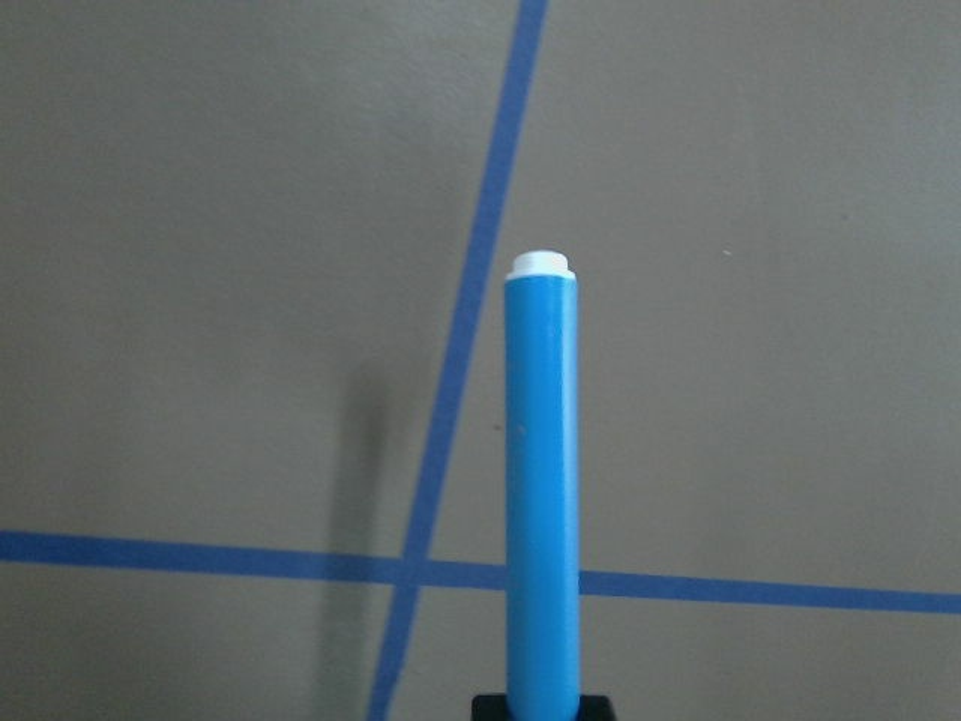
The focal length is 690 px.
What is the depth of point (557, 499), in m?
0.134
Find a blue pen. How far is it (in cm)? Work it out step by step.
Location: (542, 286)
Opposite edges: (506, 486), (575, 485)
Size in pixels = sqrt((575 - 506)**2 + (486 - 485)**2) = 69 px
Actual size ~ 1.4 cm
Distance from the camera = focal length * actual size / size in pixels = 690 * 1.4 / 69 = 14.0 cm
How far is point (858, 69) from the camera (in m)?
0.290
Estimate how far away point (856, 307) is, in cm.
30.2
